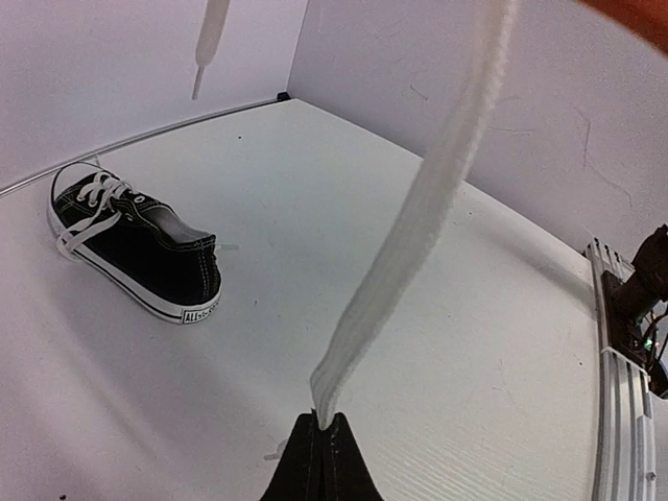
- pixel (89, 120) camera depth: 41.7 cm
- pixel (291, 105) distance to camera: 70.7 cm
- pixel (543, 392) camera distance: 29.4 cm
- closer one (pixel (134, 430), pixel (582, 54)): Pixel (134, 430)
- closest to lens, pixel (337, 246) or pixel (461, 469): Pixel (461, 469)
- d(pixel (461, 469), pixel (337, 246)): 25.7 cm
